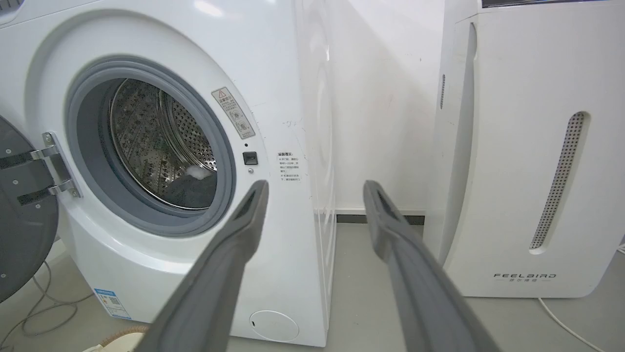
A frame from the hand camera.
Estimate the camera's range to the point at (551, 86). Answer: around 38.9 cm
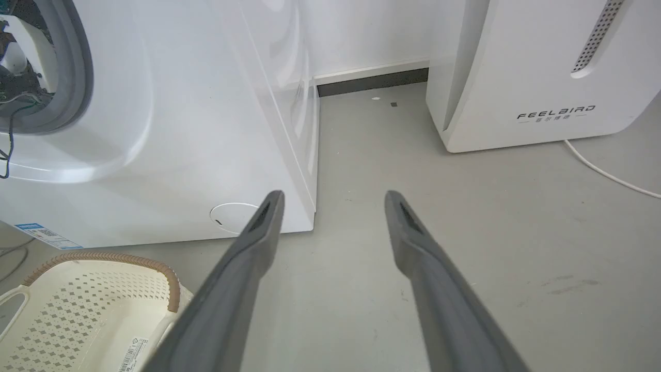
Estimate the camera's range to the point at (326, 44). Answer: around 72.1 cm
